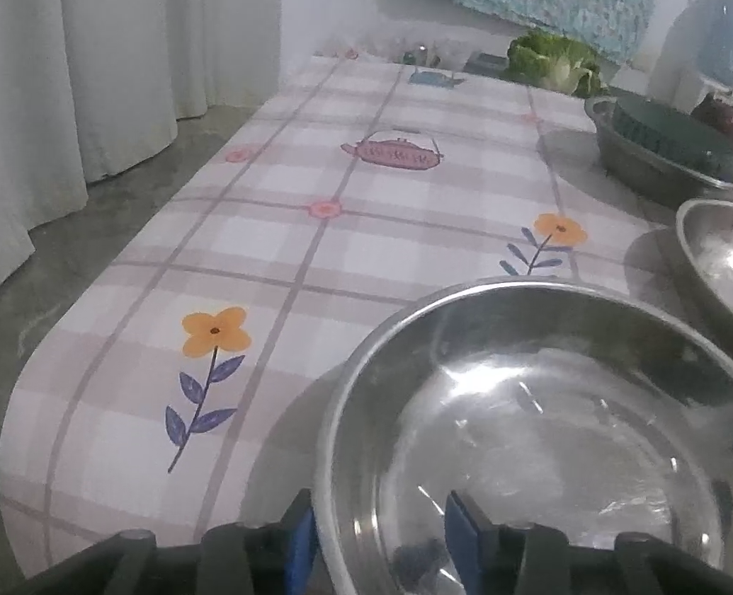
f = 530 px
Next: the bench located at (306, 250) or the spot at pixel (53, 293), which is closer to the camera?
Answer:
The bench located at (306, 250) is the nearer one.
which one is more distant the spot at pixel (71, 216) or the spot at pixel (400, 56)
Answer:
It would be the spot at pixel (400, 56).
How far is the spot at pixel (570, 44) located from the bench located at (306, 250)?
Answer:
Somewhere around 0.636 meters.
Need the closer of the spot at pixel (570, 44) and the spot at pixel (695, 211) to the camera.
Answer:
Looks like the spot at pixel (695, 211).
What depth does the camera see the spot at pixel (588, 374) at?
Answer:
It's roughly 0.201 meters from the lens.
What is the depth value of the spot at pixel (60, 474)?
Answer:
The camera is 0.173 meters from the spot at pixel (60, 474).
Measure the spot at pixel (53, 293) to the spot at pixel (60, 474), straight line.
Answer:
Around 0.968 meters.
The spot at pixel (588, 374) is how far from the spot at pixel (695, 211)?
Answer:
roughly 0.195 meters
